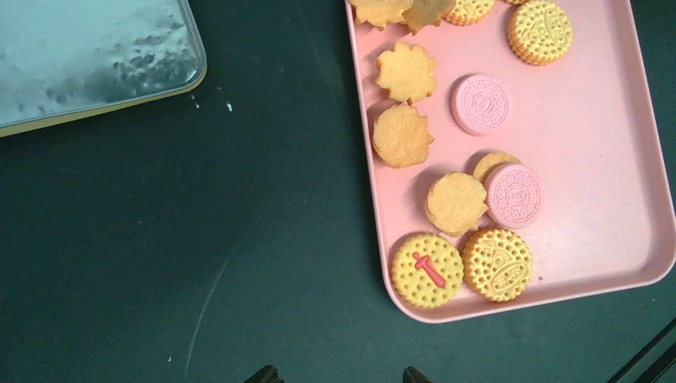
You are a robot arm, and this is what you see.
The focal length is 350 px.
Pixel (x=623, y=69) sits 10 inches from the camera.
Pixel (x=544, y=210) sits 10 inches from the camera.
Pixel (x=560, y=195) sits 10 inches from the camera.
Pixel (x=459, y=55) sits 10 inches from the camera.
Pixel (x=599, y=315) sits 10 inches from the camera.
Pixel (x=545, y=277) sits 10 inches from the camera.
